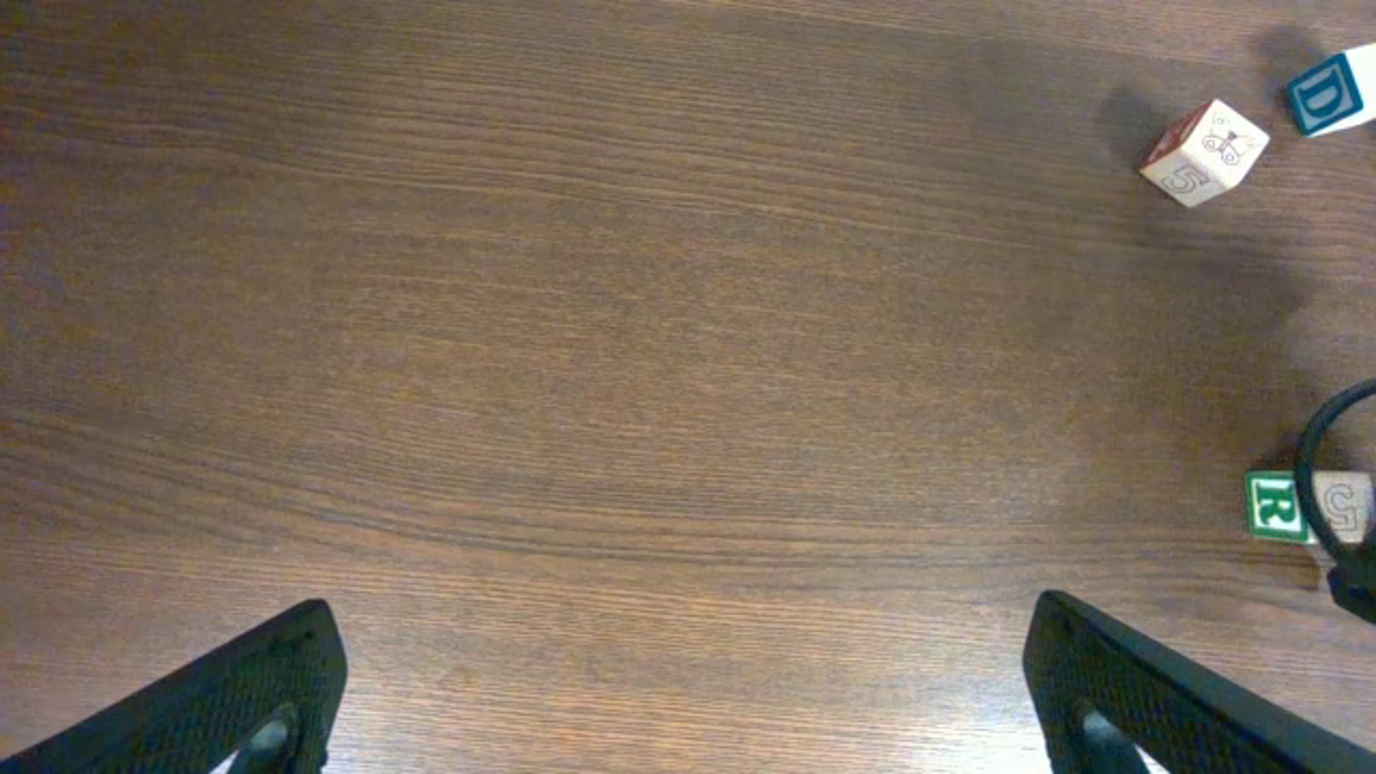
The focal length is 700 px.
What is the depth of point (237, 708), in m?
0.074
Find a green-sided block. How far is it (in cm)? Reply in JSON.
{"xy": [1273, 504], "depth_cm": 31.7}
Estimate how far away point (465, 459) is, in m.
0.311
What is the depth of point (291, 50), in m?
0.328
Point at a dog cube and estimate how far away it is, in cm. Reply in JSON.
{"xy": [1200, 160], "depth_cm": 31.2}
